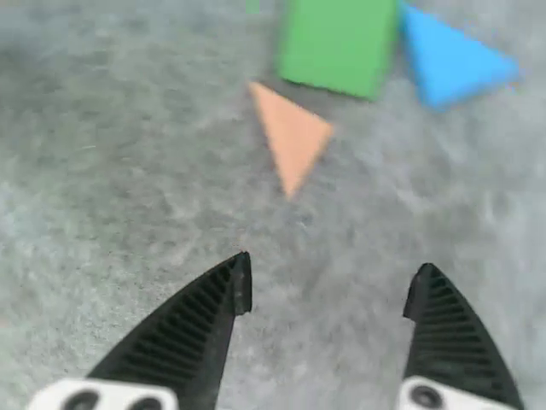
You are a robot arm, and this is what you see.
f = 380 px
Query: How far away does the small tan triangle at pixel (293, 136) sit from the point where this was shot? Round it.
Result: 15 cm
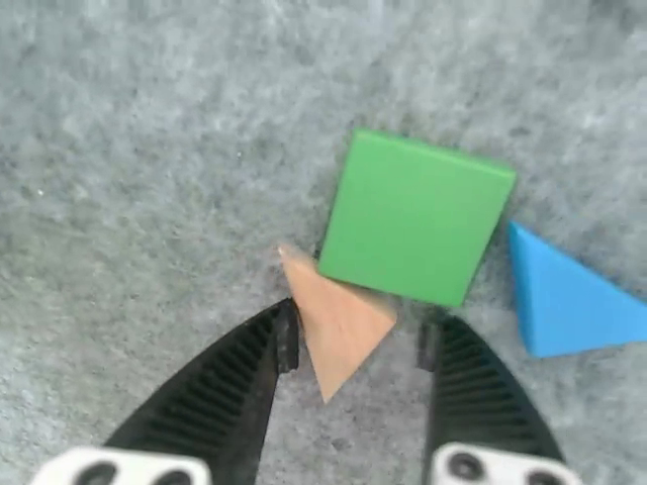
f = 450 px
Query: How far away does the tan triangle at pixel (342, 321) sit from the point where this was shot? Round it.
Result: 12 cm
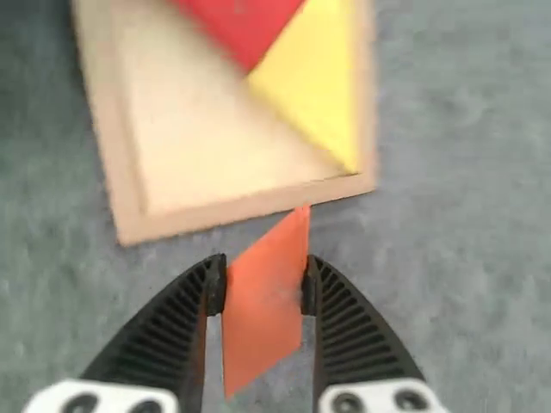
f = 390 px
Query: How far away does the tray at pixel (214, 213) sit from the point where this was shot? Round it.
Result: 18 cm
